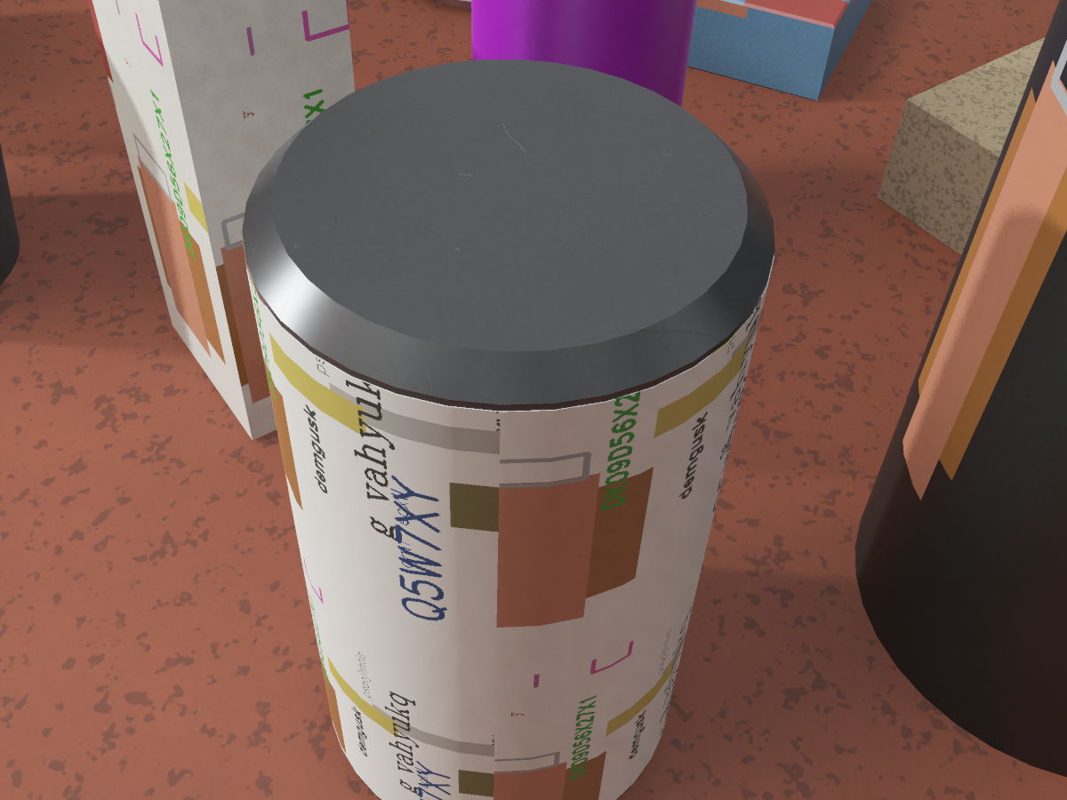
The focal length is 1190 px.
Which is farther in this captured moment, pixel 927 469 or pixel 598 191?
pixel 927 469

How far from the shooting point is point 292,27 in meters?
0.213

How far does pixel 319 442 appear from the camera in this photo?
0.144 metres

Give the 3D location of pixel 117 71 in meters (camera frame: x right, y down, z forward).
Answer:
(-0.084, -0.066, 0.239)

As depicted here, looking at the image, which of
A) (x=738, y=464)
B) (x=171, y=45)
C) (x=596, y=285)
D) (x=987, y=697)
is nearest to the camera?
(x=596, y=285)

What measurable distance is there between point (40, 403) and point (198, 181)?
0.300ft

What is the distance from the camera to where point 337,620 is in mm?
177

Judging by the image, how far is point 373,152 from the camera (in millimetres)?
150

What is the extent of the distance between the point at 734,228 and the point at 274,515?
15.2cm

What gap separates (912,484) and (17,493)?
19.0 cm

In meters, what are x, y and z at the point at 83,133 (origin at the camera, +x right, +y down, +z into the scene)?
(-0.135, -0.080, 0.357)

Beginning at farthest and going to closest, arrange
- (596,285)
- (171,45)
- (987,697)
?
(987,697) → (171,45) → (596,285)

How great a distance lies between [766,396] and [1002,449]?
10.2 cm

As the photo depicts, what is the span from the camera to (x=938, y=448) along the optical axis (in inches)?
8.28

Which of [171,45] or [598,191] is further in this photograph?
[171,45]

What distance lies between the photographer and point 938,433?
0.210 metres

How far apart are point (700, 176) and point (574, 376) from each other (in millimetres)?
37

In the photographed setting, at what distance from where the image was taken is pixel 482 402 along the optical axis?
0.414 ft

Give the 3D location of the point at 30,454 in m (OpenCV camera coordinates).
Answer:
(-0.115, 0.013, 0.272)

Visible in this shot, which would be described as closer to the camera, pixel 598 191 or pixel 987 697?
pixel 598 191

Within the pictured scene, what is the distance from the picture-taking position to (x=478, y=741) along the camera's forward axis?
0.182 m

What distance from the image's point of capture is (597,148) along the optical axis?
0.152m

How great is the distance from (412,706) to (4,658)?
10.4 cm
